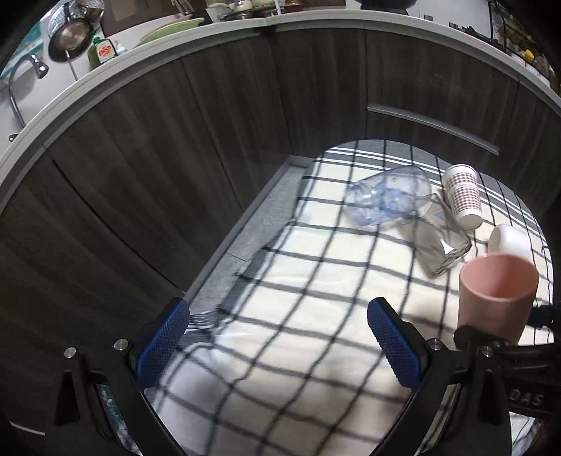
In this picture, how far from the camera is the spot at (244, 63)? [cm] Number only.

56.8

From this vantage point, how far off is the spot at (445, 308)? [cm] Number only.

20.3

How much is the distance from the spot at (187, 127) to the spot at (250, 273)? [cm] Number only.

47.5

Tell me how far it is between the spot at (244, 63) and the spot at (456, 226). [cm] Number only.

78.4

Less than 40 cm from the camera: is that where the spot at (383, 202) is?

Yep.

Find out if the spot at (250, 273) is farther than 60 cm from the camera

Nope.

